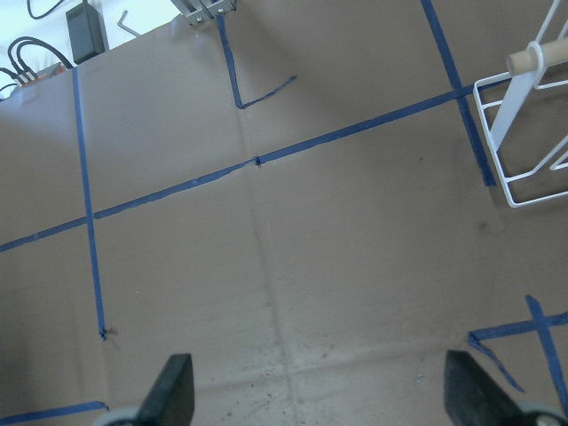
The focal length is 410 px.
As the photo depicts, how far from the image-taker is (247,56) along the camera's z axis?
520mm

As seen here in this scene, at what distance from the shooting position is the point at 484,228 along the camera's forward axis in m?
0.404

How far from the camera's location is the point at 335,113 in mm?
472

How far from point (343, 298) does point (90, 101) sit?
45.4 cm

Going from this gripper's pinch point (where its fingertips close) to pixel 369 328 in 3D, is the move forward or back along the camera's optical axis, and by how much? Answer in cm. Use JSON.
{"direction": "forward", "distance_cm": 26.4}

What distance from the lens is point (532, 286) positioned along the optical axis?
38.3 centimetres

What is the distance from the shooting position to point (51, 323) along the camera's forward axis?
55.7 centimetres

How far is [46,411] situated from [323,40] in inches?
23.23

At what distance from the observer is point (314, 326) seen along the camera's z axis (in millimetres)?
442

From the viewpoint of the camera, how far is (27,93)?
64.0cm

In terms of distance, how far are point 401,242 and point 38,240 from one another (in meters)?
0.498

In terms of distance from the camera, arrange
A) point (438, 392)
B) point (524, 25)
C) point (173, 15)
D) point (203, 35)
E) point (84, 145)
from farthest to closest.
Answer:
point (173, 15)
point (84, 145)
point (203, 35)
point (524, 25)
point (438, 392)

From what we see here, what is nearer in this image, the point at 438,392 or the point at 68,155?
the point at 438,392

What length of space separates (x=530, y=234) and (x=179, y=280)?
38.3 cm

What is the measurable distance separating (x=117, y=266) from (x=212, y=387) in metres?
0.198

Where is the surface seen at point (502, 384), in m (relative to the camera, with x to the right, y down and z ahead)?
(0.200, 0.158, 0.378)

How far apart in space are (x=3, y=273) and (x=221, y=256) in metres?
0.354

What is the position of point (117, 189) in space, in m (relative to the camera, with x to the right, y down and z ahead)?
(-0.226, -0.032, 0.555)

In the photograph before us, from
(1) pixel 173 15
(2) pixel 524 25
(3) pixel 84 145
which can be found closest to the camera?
(2) pixel 524 25

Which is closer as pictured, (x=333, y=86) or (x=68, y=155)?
(x=333, y=86)

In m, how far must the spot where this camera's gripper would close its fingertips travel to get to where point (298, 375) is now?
0.302

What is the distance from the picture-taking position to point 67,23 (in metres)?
0.707

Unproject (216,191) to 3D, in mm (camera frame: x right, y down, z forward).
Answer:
(-86, -27, 506)

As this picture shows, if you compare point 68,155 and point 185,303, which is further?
point 68,155

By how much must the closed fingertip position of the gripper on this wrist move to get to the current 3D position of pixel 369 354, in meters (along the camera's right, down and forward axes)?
(0.073, 0.086, 0.260)

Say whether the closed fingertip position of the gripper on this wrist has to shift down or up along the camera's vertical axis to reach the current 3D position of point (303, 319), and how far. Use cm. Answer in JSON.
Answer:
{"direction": "down", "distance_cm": 5.8}

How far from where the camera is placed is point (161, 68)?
56.1 centimetres
